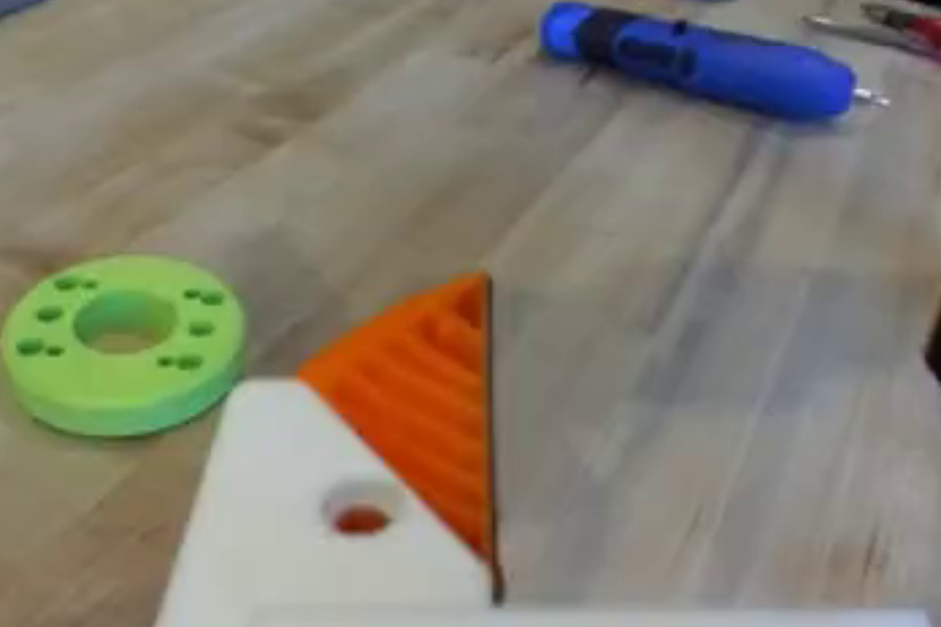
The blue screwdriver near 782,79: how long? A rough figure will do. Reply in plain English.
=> Roughly 24 centimeters.
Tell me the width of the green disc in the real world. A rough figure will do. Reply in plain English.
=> roughly 9 centimeters
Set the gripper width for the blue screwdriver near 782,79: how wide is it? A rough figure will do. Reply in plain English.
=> Around 4 centimeters, I'd say.
